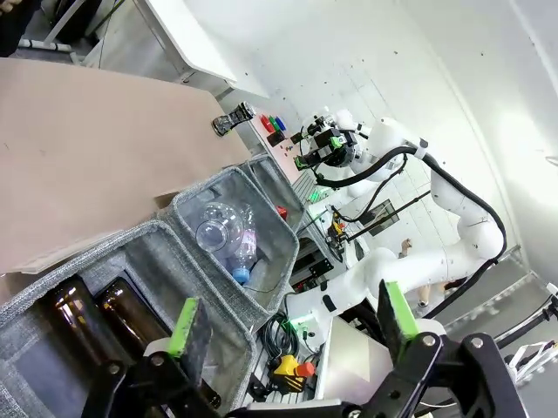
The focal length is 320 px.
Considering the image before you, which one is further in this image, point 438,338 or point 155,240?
point 155,240

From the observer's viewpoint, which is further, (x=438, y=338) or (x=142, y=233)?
(x=142, y=233)

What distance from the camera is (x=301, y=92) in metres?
3.339

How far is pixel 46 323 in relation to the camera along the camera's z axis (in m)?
0.232

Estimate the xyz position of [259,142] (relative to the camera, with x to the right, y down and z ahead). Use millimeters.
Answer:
(-121, -440, 1909)

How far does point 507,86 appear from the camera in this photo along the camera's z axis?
198.7 centimetres

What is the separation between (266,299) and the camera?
50.3cm

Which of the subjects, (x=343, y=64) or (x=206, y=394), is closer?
(x=206, y=394)

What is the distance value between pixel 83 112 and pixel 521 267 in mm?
4247

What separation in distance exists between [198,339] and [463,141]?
142.81 inches

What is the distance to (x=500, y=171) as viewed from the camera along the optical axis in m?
2.866

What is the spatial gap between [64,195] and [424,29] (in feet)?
11.363

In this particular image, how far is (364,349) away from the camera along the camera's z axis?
3.715 ft

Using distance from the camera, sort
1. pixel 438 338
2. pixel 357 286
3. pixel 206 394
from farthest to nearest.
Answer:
pixel 357 286, pixel 206 394, pixel 438 338

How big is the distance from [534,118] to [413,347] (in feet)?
9.224

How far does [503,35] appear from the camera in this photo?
1.648 metres

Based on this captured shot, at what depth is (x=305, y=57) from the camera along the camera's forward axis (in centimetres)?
317.6

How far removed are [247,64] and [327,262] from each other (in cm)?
236.7

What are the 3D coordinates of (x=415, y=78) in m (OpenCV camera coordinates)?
(1.454, -1.441, 2.946)

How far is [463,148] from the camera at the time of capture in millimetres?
3023

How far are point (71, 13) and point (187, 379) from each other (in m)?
2.386

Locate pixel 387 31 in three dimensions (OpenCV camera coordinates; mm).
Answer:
(1160, -1947, 2854)

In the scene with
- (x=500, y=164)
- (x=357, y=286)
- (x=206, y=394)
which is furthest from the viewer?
(x=500, y=164)
